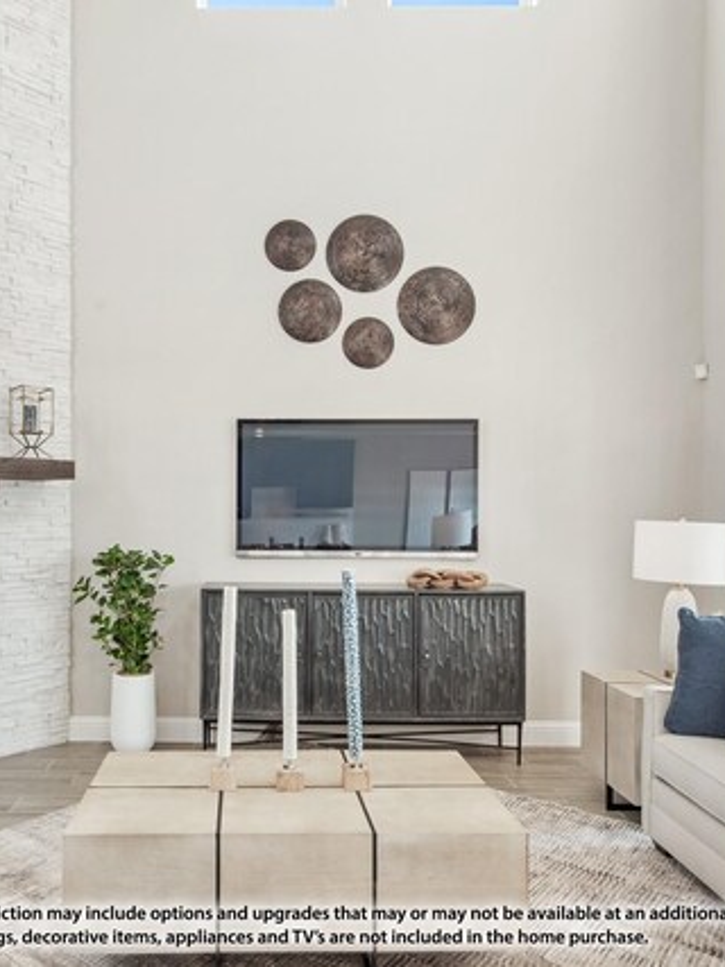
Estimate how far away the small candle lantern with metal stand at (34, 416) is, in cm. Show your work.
Edge pixels: (31, 385), (31, 456)
Physical span: about 36.9 cm
Span in the image = 456 - 385 = 71 px
Focal length: about 930 px
Depth = focal length * physical span / span in the image = 930 * 36.9 / 71 = 483.3 cm
